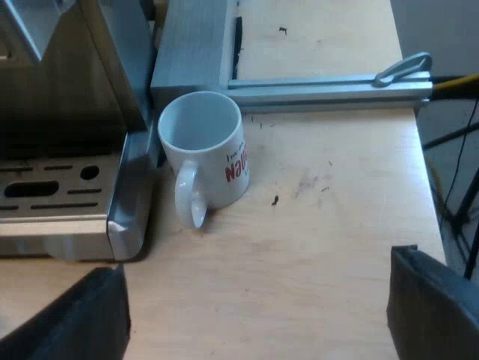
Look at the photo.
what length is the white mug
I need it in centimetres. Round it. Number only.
12
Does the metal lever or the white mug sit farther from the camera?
metal lever
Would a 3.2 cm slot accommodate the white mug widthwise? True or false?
False
